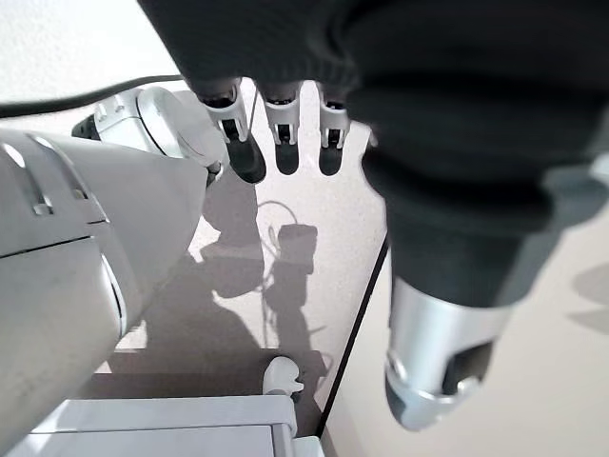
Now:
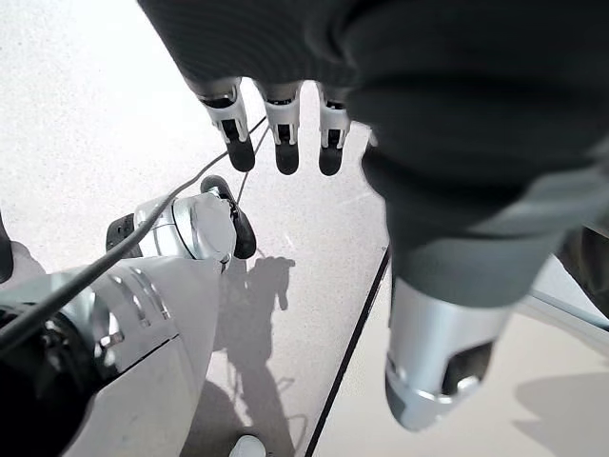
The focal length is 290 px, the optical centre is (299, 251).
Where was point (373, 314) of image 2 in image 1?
hidden
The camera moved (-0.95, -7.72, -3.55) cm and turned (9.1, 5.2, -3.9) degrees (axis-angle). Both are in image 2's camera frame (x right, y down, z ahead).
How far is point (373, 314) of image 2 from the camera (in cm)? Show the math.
Match in image 1: hidden, so can't triangulate
Depth by eye ≈ 78.7 cm
